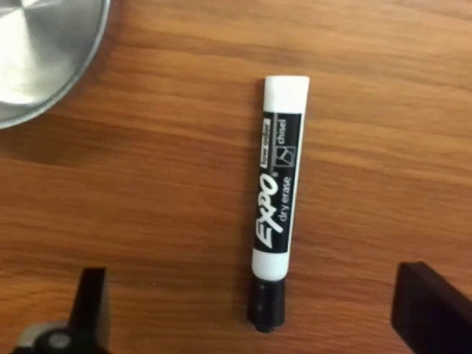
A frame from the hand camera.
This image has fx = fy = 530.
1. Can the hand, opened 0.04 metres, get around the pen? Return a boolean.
true
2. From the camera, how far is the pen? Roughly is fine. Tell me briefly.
0.23 metres from the camera.
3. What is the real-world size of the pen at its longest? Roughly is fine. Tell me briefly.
Roughly 0.12 metres.
